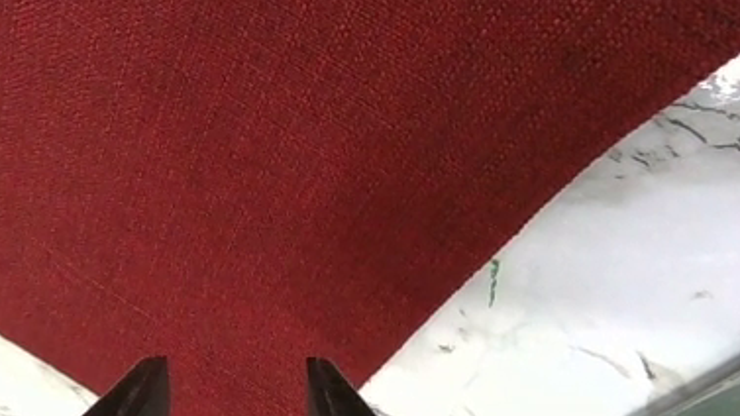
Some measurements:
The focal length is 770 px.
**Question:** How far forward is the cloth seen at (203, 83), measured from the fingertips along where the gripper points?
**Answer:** 1.8 inches.

